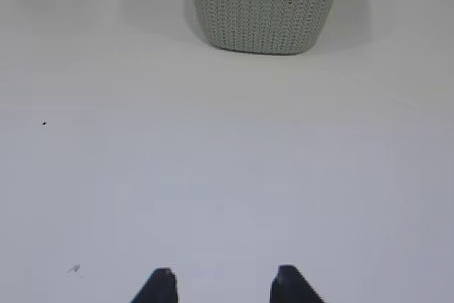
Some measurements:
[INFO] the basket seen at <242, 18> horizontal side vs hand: right
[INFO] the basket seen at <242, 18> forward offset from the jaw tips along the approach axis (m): 0.40
